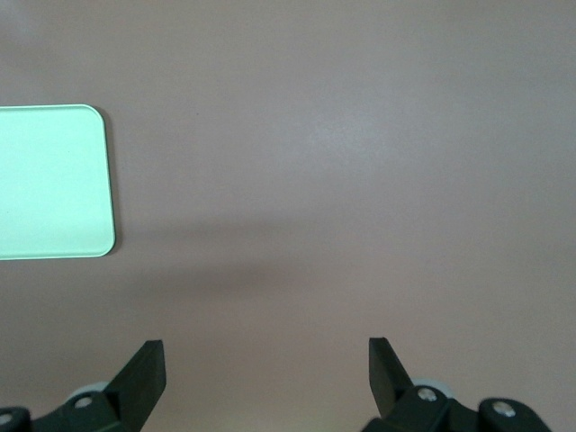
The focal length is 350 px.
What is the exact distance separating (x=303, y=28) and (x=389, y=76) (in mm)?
166

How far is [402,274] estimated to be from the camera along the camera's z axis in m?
0.636

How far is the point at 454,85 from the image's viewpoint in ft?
1.940

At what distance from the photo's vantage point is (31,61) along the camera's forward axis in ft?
1.937

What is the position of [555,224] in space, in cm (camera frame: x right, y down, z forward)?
(47.8, 1.3, 62.2)

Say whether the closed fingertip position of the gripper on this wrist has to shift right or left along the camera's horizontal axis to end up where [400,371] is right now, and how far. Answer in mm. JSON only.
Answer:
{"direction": "right", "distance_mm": 49}

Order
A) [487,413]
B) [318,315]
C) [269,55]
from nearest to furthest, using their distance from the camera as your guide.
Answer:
[487,413] < [269,55] < [318,315]

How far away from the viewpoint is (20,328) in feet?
2.150

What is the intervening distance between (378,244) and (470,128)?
256mm

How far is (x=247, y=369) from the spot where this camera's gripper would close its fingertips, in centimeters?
55.5

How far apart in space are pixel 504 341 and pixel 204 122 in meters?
0.683

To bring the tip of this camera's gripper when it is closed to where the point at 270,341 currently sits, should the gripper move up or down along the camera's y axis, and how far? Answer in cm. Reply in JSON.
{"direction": "down", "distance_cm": 17.4}

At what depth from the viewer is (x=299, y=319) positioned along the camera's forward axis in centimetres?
64.9

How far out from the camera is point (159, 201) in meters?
0.621

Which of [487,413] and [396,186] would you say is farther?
[396,186]

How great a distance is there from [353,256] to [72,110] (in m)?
0.554

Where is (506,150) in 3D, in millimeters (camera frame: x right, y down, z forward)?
(378, -117, 605)

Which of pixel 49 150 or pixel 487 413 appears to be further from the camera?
pixel 49 150

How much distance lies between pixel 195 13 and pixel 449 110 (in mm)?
461

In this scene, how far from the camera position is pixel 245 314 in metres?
0.648

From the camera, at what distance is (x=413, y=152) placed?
1.991 ft

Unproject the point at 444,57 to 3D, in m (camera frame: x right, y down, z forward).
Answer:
(0.261, -0.272, 0.585)

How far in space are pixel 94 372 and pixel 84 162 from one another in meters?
0.401

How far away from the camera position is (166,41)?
1.919 feet

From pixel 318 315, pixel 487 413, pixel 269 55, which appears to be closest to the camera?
pixel 487 413

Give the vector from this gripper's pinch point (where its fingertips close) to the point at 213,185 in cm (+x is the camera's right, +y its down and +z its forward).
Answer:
(-12.5, -11.6, 45.3)

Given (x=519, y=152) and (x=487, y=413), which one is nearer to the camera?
(x=487, y=413)
